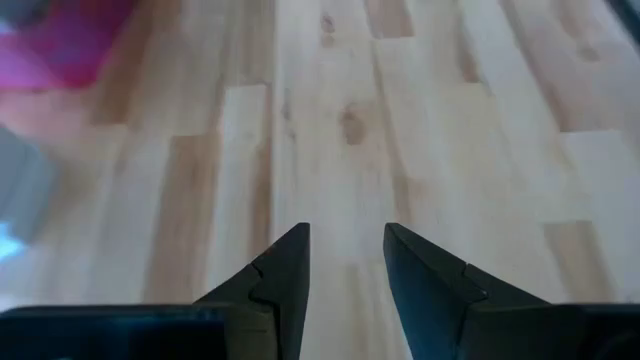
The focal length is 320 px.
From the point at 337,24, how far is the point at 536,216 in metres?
0.24

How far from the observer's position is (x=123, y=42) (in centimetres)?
32.8

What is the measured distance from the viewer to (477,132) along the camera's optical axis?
0.816 ft

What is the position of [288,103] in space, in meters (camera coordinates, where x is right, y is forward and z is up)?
(-0.029, 0.276, 0.068)

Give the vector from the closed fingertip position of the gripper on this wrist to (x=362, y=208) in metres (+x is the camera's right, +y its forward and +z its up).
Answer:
(0.018, 0.119, 0.001)

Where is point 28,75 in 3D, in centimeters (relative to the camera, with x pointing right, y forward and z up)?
(-26.5, 28.9, 9.7)

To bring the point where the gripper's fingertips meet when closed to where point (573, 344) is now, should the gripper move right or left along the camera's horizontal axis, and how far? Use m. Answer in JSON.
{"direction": "right", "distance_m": 0.019}

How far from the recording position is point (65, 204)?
24.8 cm

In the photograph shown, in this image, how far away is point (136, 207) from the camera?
0.24 m

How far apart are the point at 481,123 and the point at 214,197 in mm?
213

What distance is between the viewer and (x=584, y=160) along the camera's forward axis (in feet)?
0.76

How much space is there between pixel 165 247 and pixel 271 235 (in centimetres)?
7.6

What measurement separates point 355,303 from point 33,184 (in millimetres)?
251

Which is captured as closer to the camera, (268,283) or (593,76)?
(268,283)

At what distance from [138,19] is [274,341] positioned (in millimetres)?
399

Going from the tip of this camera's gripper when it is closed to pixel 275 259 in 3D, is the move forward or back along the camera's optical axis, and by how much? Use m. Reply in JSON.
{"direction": "back", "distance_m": 0.033}

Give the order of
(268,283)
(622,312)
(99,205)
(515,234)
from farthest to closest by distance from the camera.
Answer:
(99,205), (515,234), (268,283), (622,312)

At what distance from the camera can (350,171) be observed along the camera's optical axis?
0.24m

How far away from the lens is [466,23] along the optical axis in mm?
303

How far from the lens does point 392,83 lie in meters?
0.28

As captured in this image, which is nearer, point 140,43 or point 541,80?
point 541,80

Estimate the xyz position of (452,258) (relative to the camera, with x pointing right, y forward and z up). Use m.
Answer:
(0.031, 0.078, -0.018)

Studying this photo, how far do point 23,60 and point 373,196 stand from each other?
31.7 cm

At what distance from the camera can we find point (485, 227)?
215 mm

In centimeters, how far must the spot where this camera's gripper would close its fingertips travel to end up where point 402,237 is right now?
2.2

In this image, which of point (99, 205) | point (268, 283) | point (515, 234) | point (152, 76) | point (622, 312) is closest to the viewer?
point (622, 312)

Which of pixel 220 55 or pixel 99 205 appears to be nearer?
pixel 99 205
